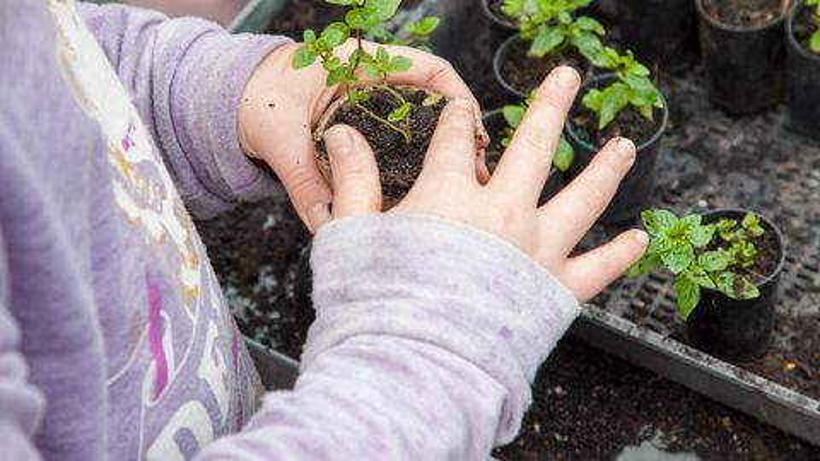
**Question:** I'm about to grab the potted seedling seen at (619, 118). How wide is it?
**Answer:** Approximately 6 centimeters

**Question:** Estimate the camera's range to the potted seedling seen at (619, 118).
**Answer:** Approximately 81 centimeters

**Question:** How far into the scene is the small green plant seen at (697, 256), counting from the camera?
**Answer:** Approximately 72 centimeters

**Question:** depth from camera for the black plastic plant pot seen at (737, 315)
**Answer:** Approximately 71 centimeters

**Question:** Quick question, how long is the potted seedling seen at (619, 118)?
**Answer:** Approximately 10 centimeters

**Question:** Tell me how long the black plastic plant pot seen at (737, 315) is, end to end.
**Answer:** Approximately 8 centimeters

